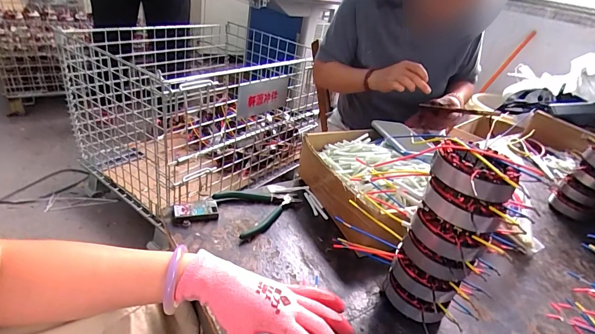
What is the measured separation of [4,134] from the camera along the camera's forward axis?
1.686 m

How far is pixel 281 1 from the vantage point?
1.738 meters

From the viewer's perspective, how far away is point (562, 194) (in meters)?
0.766

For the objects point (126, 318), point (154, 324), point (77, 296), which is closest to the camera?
point (77, 296)

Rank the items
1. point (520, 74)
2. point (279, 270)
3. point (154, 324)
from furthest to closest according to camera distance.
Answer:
point (520, 74), point (279, 270), point (154, 324)

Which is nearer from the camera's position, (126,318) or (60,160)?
(126,318)

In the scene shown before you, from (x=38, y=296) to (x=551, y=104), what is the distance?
4.258ft

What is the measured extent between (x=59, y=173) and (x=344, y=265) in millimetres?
1476

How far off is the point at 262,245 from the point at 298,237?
0.210 ft

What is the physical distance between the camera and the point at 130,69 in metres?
1.123

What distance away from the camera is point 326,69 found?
36.65 inches

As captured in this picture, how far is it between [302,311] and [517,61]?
1.919 metres

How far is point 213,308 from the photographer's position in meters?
0.352

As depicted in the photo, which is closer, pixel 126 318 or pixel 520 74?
pixel 126 318

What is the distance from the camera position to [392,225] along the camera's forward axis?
19.11 inches

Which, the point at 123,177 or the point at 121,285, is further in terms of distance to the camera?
the point at 123,177

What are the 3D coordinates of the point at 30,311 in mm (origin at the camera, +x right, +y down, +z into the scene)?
(-246, 133, 322)

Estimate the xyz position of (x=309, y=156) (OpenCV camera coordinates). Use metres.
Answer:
(0.022, -0.019, 0.641)

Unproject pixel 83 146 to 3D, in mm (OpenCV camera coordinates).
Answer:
(-829, -80, 1358)

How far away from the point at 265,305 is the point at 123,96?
1059mm

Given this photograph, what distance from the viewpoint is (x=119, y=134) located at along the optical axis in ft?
4.059

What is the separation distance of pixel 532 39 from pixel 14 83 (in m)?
2.561

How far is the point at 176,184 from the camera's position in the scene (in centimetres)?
105.3
